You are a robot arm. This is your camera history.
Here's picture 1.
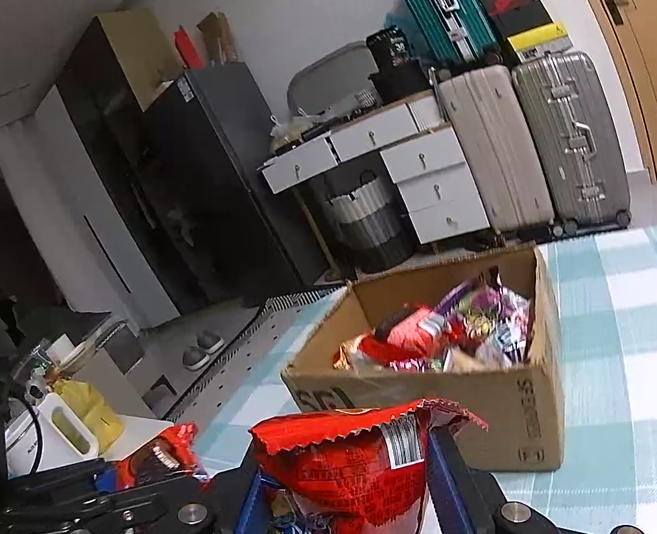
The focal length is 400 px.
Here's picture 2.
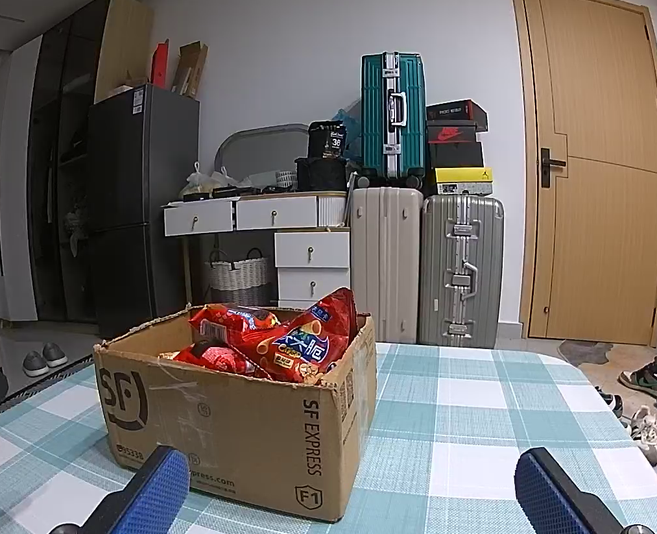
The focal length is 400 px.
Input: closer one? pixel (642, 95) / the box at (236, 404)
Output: The box at (236, 404)
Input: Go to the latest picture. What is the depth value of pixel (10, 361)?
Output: 1.7 m
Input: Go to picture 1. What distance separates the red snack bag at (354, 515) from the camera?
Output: 0.1 m
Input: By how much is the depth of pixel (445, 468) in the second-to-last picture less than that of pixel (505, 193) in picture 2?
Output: 2.0 m
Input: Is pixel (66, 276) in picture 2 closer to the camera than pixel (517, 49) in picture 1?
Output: No
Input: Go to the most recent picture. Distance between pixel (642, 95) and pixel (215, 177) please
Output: 2.7 m
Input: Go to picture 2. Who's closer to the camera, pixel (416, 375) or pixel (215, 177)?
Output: Pixel (416, 375)
